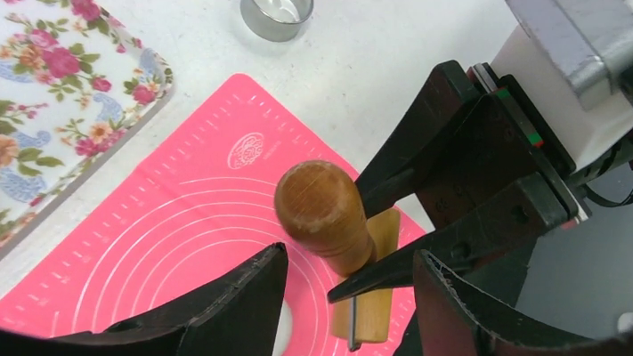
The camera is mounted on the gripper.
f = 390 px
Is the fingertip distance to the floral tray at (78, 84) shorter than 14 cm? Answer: No
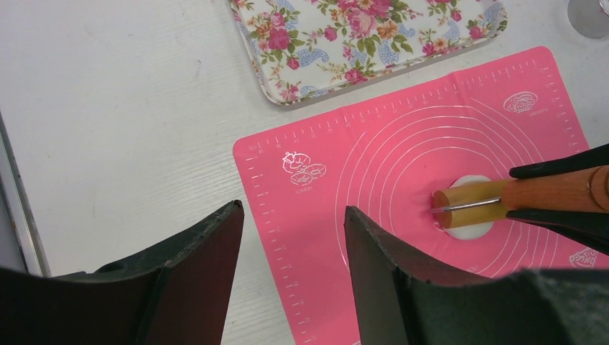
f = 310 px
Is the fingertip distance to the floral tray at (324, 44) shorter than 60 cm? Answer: Yes
